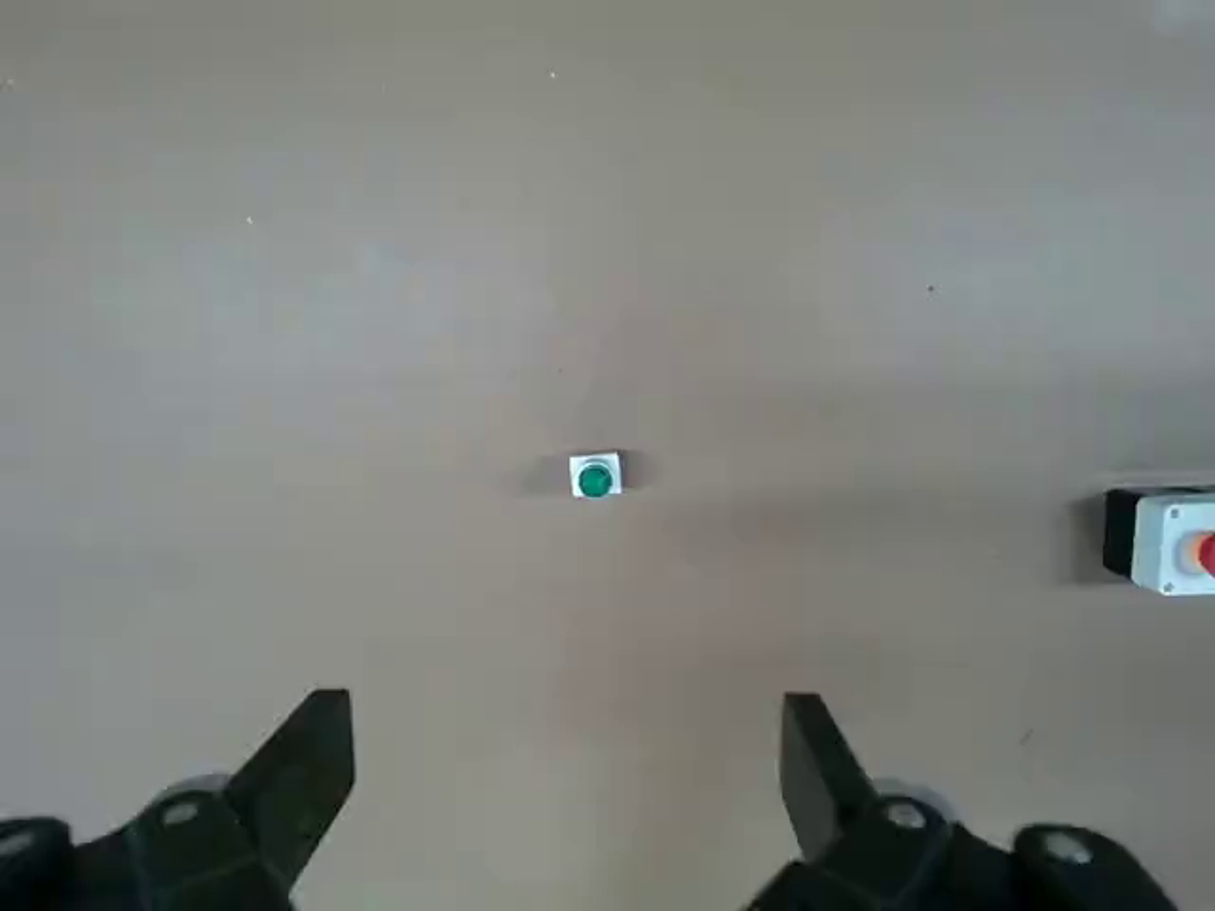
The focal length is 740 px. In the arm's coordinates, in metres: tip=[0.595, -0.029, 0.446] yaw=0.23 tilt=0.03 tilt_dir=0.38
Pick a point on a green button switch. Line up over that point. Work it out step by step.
Green button switch: pixel (595, 475)
Going straight down, the gripper lands at: (595, 470)
Error right in the image ≈ 0.000 m
Error up in the image ≈ -0.003 m
Image right, in the arm's axes = (cos(yaw), sin(yaw)) = (cos(0.23), sin(0.23)) = (0.974, 0.228)
Image up, in the arm's axes = (-sin(yaw), cos(yaw)) = (-0.228, 0.974)
Move = error right × image right + error up × image up = 0.000 × (0.974, 0.228) + (-0.003) × (-0.228, 0.974) = (0.001, -0.003) m
Target = tip + move = (0.595, -0.029) + (0.001, -0.003) = (0.596, -0.032) m
Distance to move = √(0.001² + (-0.003)²) = 0.003 m
Lined up before moving (within 0.02 m)? 0.003 < 0.02, so yes
